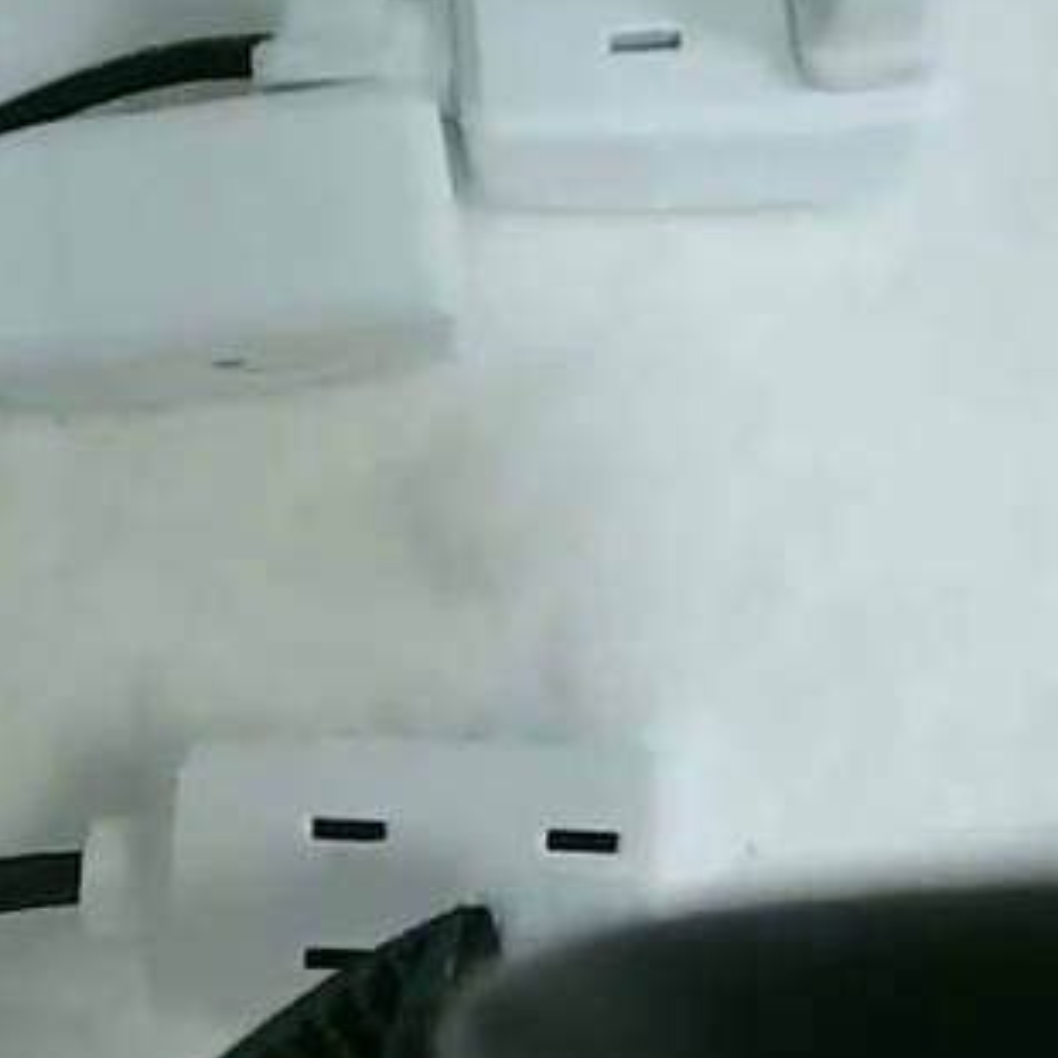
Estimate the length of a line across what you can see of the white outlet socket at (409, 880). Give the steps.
True span ≈ 5.7 cm
Edge pixels: (83, 880), (646, 880)
Span in the image = 646 − 83 = 563 px
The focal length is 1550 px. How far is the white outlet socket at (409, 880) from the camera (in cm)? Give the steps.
Depth = focal length × true span ÷ span in the image = 1550 × 5.7 ÷ 563 = 15.7 cm
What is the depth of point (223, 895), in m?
0.15
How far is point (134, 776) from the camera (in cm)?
16.1
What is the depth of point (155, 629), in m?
0.16
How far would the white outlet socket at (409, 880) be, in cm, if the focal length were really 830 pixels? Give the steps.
Depth = focal length × true span ÷ span in the image = 830 × 5.7 ÷ 563 = 8.4 cm
